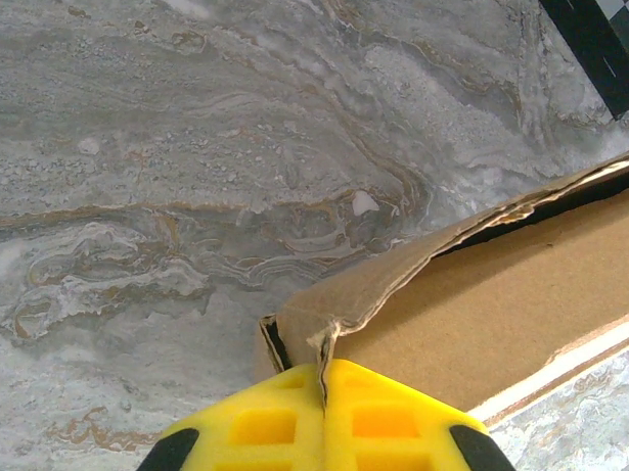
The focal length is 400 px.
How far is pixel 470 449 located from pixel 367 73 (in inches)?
11.82

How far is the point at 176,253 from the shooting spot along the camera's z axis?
23.9 cm

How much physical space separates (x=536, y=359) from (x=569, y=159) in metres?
0.339

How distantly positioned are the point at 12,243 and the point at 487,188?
0.338m

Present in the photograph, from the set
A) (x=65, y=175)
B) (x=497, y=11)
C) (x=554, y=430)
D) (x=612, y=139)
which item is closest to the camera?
(x=65, y=175)

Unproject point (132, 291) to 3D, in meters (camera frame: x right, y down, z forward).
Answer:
(-0.103, 0.032, 0.227)

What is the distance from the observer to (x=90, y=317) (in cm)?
21.7

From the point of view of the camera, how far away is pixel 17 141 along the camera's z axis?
0.215 metres

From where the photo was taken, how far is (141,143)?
9.43 inches

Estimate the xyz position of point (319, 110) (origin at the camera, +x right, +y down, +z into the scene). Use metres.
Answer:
(0.004, -0.090, 0.290)

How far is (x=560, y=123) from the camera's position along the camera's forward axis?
394mm

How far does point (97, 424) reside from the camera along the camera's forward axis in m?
0.211

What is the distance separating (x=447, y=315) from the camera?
0.128 meters

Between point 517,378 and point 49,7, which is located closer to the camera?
point 517,378

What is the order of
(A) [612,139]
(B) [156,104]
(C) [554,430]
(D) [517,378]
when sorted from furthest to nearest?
(A) [612,139]
(C) [554,430]
(B) [156,104]
(D) [517,378]

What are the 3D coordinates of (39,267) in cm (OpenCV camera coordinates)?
(-14.6, 1.7, 21.1)

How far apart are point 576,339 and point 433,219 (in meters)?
0.190

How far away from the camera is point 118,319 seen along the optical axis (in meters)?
0.222

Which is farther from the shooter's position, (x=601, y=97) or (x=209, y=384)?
(x=601, y=97)

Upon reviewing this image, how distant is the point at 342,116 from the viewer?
29.7 cm

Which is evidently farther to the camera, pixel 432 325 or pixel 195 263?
pixel 195 263

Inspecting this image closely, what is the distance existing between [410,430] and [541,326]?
3.44 inches

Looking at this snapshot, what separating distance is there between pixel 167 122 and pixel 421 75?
8.25 inches
